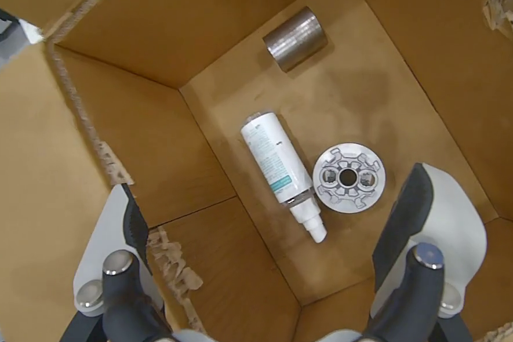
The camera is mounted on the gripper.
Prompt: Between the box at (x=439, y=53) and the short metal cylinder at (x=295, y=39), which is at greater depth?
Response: the short metal cylinder

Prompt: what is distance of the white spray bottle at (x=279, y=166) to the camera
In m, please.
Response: 0.266 meters

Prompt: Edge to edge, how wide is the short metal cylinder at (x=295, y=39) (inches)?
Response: 2.1 inches

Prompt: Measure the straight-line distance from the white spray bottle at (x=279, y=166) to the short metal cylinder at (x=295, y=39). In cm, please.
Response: 12.2 centimeters

